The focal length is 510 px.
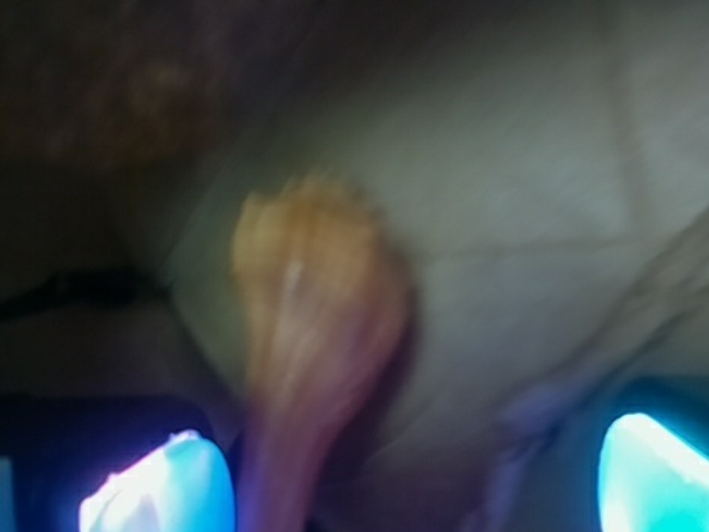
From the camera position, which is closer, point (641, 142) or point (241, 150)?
point (641, 142)

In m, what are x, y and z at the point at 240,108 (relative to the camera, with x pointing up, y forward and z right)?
(0.033, 0.106, -0.024)

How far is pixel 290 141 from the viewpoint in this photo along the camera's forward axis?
10.3 cm

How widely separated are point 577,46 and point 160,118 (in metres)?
0.083

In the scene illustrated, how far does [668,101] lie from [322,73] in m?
0.063

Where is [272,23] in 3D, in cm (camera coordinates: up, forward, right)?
(4.9, 9.9, -1.7)

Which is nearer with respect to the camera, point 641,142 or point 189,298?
point 641,142

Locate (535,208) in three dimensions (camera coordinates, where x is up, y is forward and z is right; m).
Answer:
(0.010, 0.085, 0.031)

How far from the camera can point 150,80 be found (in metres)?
0.104

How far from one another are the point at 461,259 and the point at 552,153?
0.024m

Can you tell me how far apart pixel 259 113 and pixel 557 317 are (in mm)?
71

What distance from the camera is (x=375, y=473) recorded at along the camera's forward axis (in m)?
0.094

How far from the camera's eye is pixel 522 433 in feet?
0.287

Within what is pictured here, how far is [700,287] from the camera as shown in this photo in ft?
0.248

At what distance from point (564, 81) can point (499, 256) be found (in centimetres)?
3.2

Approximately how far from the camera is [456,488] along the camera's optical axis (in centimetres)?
9.1

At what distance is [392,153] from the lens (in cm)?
9.5

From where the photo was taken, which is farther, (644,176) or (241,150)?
(241,150)

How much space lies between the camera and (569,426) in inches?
3.38

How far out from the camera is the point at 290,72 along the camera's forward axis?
0.102 metres
